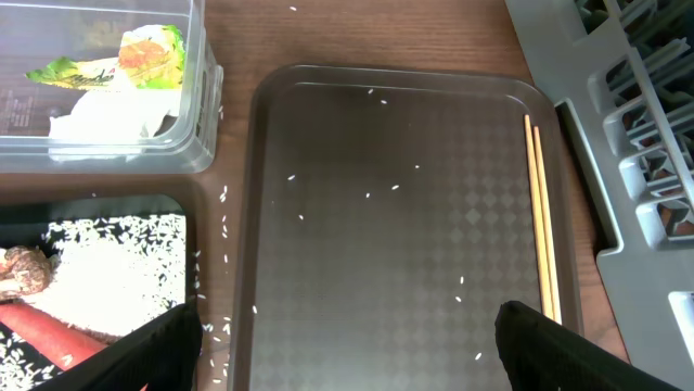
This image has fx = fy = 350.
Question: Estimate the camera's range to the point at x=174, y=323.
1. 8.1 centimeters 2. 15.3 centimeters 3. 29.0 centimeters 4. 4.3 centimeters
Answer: 1. 8.1 centimeters

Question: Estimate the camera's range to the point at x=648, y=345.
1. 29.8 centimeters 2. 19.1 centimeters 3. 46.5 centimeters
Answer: 1. 29.8 centimeters

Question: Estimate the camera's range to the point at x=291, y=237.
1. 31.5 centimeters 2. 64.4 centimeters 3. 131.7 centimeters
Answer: 1. 31.5 centimeters

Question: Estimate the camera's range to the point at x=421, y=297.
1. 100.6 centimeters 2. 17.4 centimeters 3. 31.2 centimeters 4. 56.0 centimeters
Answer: 3. 31.2 centimeters

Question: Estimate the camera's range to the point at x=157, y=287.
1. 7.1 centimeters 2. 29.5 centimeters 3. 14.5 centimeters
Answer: 2. 29.5 centimeters

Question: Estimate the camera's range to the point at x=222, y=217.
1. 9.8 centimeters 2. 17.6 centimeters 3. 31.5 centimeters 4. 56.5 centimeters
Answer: 3. 31.5 centimeters

